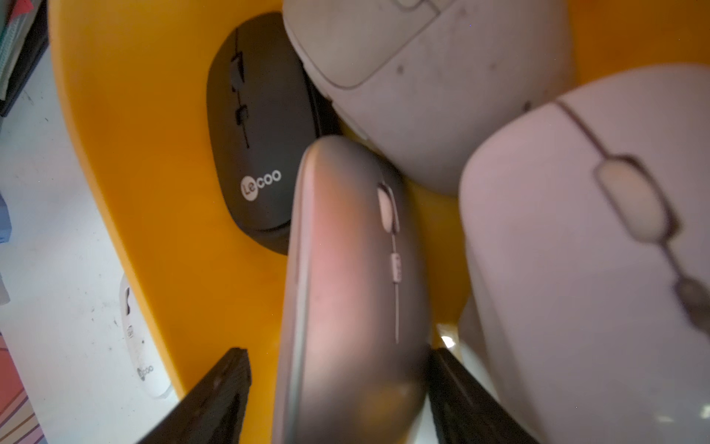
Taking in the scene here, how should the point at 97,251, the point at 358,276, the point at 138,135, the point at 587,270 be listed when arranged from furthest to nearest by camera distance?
the point at 97,251 > the point at 138,135 > the point at 358,276 > the point at 587,270

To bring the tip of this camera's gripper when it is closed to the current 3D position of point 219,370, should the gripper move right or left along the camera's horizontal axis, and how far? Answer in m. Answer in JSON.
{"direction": "left", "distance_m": 0.041}

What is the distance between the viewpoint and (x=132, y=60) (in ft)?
0.315

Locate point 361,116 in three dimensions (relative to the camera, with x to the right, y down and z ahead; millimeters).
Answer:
(6, -31, 78)

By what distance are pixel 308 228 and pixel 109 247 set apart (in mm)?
236

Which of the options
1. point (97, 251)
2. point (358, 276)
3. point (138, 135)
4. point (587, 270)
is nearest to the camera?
point (587, 270)

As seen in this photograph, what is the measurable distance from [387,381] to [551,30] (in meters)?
0.105

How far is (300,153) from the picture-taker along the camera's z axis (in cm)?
9.7

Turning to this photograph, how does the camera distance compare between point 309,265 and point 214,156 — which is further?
point 214,156

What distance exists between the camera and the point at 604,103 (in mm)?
53

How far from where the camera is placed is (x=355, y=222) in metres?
0.076

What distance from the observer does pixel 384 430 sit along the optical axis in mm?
74

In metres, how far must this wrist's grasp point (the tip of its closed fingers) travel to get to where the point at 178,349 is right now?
0.065

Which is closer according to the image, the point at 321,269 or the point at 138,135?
the point at 321,269

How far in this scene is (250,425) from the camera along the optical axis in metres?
0.102

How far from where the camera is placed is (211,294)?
0.110m

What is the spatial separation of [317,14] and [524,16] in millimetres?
60

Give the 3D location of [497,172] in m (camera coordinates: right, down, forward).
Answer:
(0.038, -0.011, 0.061)

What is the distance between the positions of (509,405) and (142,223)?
13.5 cm

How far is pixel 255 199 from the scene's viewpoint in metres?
0.106

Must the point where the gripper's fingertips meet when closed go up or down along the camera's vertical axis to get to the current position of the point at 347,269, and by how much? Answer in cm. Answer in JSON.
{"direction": "up", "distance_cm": 3.8}

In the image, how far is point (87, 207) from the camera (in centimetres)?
21.4

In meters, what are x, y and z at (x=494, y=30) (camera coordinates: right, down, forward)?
(0.040, -0.047, 0.065)

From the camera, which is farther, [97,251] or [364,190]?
[97,251]

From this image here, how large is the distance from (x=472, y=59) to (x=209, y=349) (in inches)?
5.25

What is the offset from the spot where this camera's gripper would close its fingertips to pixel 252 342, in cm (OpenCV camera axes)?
(-4.3, 0.2, 2.1)
